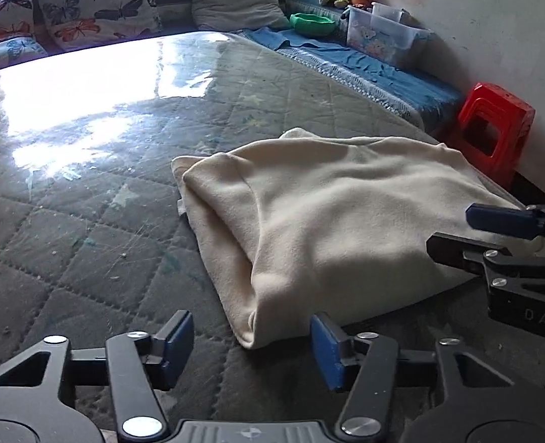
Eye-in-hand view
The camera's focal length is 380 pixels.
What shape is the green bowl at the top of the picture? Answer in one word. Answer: Round
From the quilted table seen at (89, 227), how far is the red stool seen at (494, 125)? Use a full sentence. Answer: The distance of the quilted table seen at (89, 227) from the red stool seen at (494, 125) is about 1.82m.
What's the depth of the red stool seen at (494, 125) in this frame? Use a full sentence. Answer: The red stool seen at (494, 125) is at a depth of 1.53m.
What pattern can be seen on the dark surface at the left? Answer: It has a quilted-looking pattern of crossing diagonal lines with small star-like marks.
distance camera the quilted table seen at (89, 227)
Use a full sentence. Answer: The quilted table seen at (89, 227) lies at roughly 0.22m from the camera.
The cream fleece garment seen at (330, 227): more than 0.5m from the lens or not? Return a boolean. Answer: false
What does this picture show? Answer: A cream cloth lies folded on a dark, shiny surface in front of a black gripper, with a red plastic stool and a clear plastic bin in the background.
